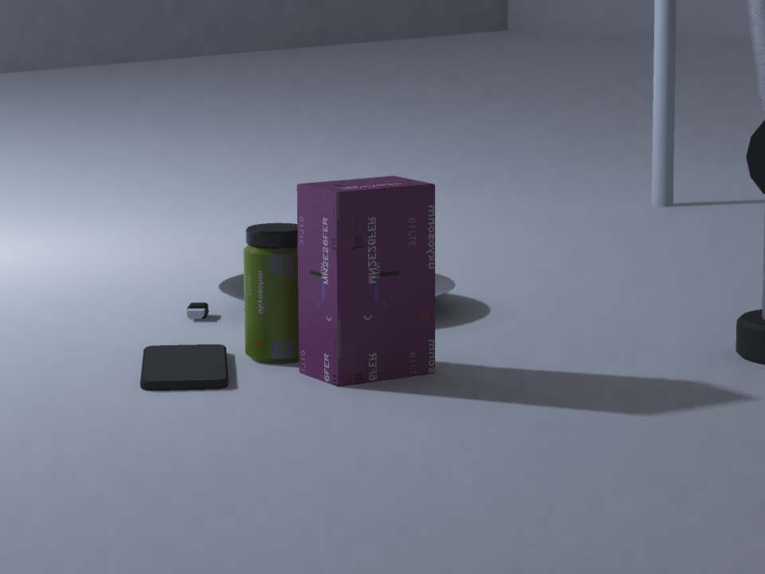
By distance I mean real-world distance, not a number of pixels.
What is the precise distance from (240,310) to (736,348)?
0.517m

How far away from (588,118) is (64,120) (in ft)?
3.069

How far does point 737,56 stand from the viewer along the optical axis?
214.62 inches

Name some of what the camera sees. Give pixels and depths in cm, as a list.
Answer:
- plug [198,310]: 223.5 cm
- phone [184,367]: 198.6 cm

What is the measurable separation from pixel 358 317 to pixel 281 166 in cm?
150.5

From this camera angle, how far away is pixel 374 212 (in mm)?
1938

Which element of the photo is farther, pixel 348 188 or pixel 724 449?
pixel 348 188

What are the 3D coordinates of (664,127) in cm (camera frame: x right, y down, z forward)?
(36.6, -20.7, 296.9)

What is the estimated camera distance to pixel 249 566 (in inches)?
56.74

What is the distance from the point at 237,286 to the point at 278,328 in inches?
11.72

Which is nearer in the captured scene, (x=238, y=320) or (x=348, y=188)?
(x=348, y=188)

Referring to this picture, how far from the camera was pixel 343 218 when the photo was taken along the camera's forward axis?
192.3 cm

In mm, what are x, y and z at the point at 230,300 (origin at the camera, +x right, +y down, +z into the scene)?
(-156, 13, 2348)

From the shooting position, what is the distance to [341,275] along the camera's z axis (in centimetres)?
193.0

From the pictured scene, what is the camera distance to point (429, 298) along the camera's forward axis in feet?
6.500

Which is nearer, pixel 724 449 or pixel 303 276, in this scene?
pixel 724 449

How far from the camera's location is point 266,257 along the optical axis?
2.017 m

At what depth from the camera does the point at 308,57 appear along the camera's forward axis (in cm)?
547.6
